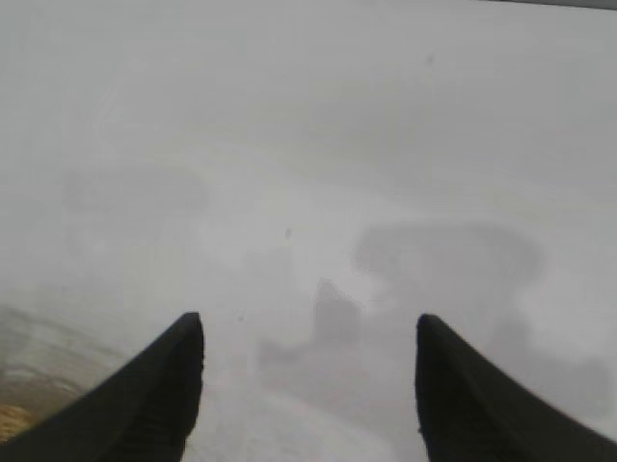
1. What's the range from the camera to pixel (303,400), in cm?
27.1 cm.
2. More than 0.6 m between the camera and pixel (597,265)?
No.
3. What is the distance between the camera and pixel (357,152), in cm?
29.5 cm.
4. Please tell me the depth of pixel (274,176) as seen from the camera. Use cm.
30.6 cm.
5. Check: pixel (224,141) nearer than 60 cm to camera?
Yes.
